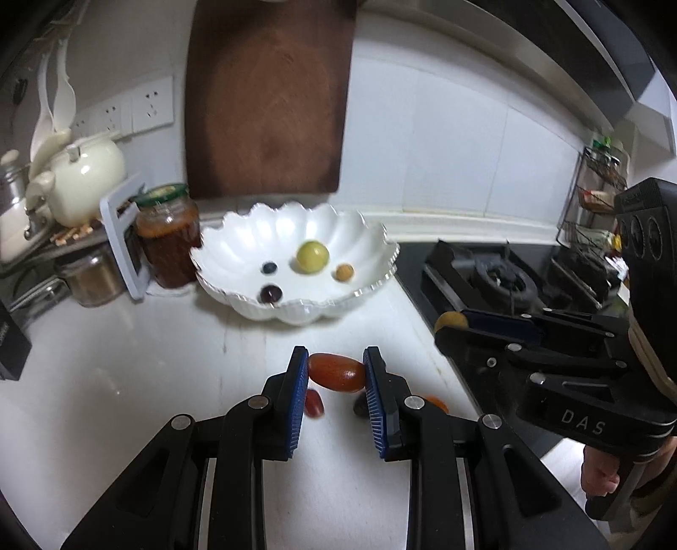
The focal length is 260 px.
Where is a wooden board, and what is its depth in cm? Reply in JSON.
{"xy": [271, 97], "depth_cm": 31.9}
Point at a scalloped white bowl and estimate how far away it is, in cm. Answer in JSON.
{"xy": [372, 246], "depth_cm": 40.1}
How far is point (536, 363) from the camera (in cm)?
8.2
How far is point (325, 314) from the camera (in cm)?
28.5
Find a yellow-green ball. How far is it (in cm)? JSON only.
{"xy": [312, 257], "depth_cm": 36.4}
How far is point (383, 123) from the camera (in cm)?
40.7
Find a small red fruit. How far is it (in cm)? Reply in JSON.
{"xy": [314, 403], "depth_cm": 22.0}
